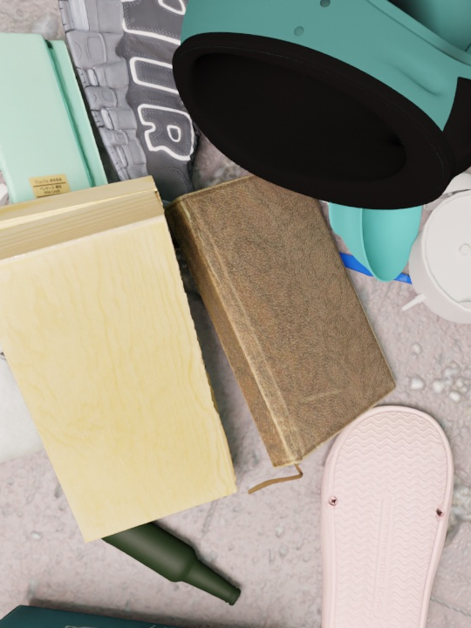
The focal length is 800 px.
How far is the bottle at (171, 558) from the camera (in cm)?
65.4
